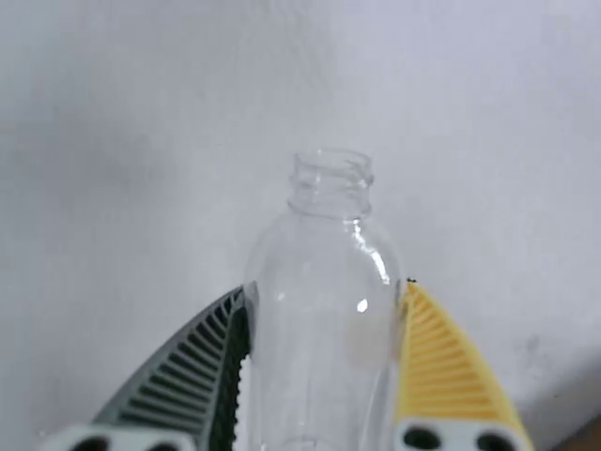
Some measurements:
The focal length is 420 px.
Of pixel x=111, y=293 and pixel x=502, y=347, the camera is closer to pixel x=111, y=293.
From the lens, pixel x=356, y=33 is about 21.4cm away.
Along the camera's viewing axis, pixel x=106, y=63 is 19.4cm out.
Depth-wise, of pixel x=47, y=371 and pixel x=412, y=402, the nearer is pixel x=412, y=402.
